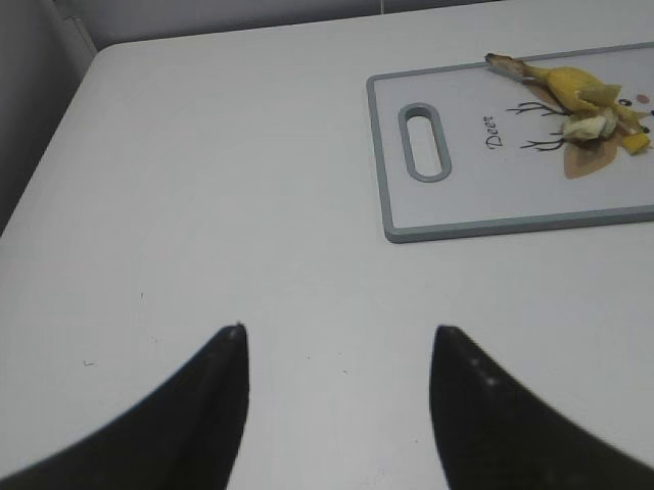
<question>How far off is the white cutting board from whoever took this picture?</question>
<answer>~432 millimeters</answer>
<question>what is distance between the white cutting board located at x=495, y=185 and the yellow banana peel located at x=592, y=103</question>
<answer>~113 millimeters</answer>
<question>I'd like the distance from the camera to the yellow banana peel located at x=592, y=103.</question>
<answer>~441 millimeters</answer>
